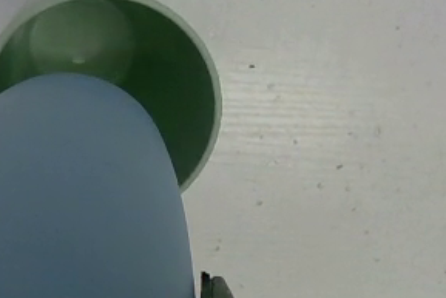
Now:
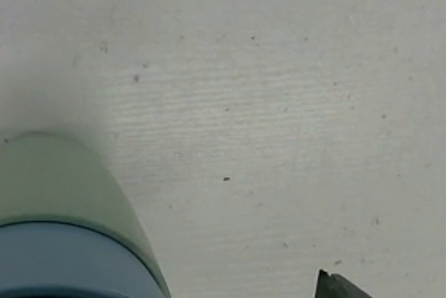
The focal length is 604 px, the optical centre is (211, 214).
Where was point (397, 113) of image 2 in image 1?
[409, 27]
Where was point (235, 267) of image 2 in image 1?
[248, 156]
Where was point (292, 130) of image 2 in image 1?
[316, 28]
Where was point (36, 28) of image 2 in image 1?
out of view
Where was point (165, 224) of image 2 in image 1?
hidden
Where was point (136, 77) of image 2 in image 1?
out of view
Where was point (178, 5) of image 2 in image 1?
out of view
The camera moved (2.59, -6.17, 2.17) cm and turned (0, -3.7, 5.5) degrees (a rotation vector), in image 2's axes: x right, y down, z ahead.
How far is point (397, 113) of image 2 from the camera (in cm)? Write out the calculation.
In image 1: (409, 27)
Lens distortion: small
Without the rotation = (409, 27) rotated by (0, 3.7, -5.5) degrees = (434, 2)
Parallax in y = 2 - 113 = -111 px
Pixels from centre = 2 - 214 = -212 px
Depth = (focal length * move down - pixels from centre * move ahead) / parallax = (604 * (-6.17) - (-212) * 2.17) / (-111) = (-3726.68 - (-460.04)) / (-111) = -3266.64 / (-111) = 29.4 cm
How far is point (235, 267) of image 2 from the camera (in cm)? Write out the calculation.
In image 1: (248, 156)
Lens distortion: small
Without the rotation = (248, 156) rotated by (0, 3.7, -5.5) degrees = (282, 150)
Parallax in y = 150 - 267 = -117 px
Pixels from centre = 150 - 214 = -64 px
Depth = (focal length * move down - pixels from centre * move ahead) / parallax = (604 * (-6.17) - (-64) * 2.17) / (-117) = (-3726.68 - (-138.88)) / (-117) = -3587.8 / (-117) = 30.7 cm
